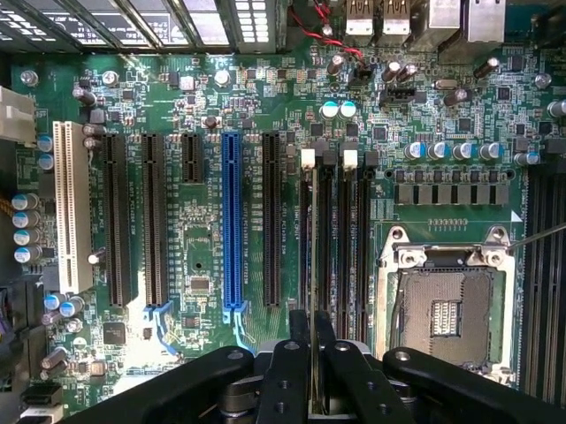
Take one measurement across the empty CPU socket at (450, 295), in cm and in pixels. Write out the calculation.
Real span ≈ 7.2 cm
Edges: (376, 295), (504, 295)
Apparent span = 504 - 376 = 128 px
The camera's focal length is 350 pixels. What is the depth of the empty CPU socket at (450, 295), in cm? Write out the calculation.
Depth = focal length × real span / apparent span = 350 × 7.2 / 128 = 19.7 cm
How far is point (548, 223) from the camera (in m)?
0.19
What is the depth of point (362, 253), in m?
0.18
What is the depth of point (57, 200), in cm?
16.8
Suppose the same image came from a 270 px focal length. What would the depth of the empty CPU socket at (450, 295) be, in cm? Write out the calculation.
Depth = focal length × real span / apparent span = 270 × 7.2 / 128 = 15.2 cm
